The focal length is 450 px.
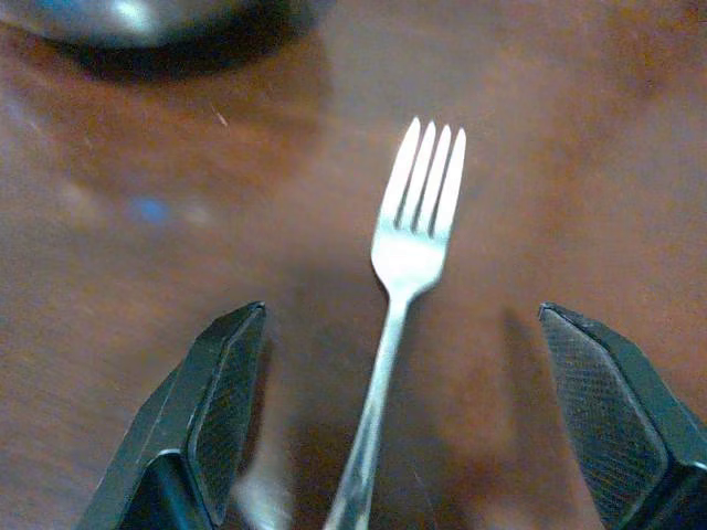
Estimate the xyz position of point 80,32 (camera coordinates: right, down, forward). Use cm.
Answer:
(-9.6, -8.0, 15.5)

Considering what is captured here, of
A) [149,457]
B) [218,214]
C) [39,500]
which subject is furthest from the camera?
[218,214]

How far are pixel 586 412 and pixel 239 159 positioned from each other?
0.124 m

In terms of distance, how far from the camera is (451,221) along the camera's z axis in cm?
13.8

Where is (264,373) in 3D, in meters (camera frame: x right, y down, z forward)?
(-0.023, 0.030, 0.116)

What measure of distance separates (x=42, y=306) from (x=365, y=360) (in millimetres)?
91

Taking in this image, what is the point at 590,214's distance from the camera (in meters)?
0.146

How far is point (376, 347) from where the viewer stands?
120mm

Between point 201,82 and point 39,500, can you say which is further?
point 201,82

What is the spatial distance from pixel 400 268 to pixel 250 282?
4.4cm

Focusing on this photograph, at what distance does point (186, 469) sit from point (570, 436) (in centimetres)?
7.3

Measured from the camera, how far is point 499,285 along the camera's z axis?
5.19 inches

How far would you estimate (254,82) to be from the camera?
0.169m

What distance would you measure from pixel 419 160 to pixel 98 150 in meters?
0.109

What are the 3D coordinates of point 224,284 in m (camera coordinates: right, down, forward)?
(-0.037, 0.007, 0.128)

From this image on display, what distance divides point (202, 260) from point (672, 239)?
148mm

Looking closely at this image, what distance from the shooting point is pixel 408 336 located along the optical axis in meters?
0.123

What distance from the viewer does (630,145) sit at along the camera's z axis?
0.536ft

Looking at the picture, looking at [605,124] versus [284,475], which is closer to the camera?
[284,475]

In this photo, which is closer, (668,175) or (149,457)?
(149,457)

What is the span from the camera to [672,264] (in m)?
0.139

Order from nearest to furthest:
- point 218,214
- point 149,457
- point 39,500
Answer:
point 149,457 → point 39,500 → point 218,214

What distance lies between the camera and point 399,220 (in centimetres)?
13.8
